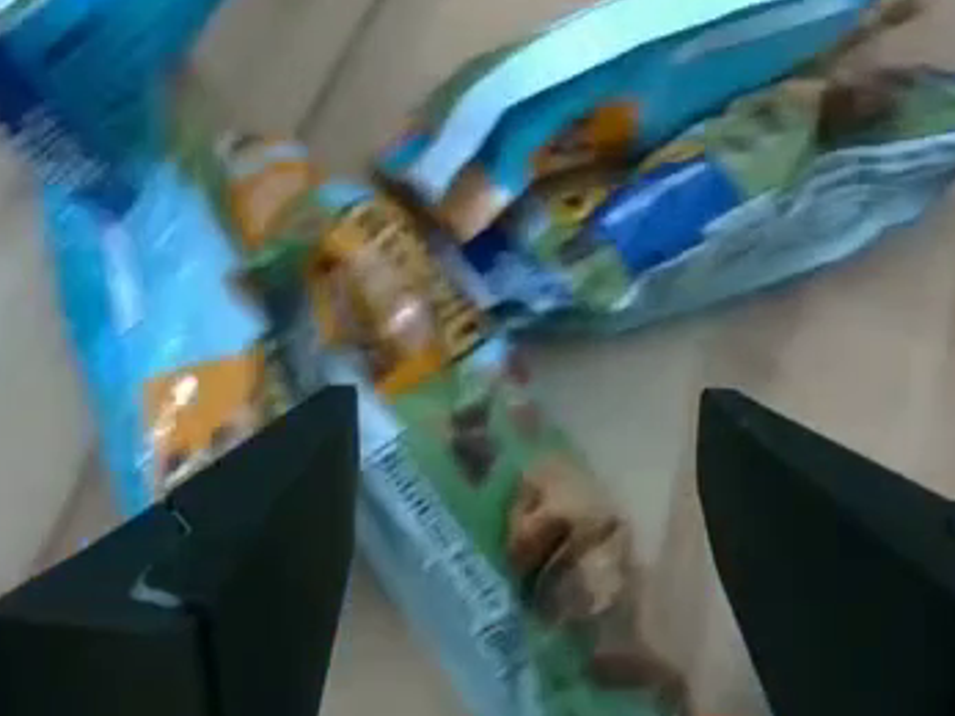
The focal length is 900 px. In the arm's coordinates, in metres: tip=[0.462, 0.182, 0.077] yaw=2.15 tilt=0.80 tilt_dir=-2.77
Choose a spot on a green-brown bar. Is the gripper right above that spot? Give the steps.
Green-brown bar: pixel (507, 497)
Spot straight below the gripper: (466, 483)
Gap right in the image ≈ 0.007 m
Gap up in the image ≈ -0.002 m
Image right, in the arm's axes = (cos(yaw), sin(yaw)) = (cos(2.15), sin(2.15)) = (-0.547, 0.837)
Image up, in the arm's axes = (-sin(yaw), cos(yaw)) = (-0.837, -0.547)
Move = gap right × image right + gap up × image up = 0.007 × (-0.547, 0.837) + (-0.002) × (-0.837, -0.547) = (-0.002, 0.007) m
New position = tip + move = (0.462, 0.182) + (-0.002, 0.007) = (0.460, 0.189) m
Distance to move = √((-0.002)² + 0.007²) = 0.007 m
Lined up (within 0.02 m)? 0.007 < 0.02, so yes
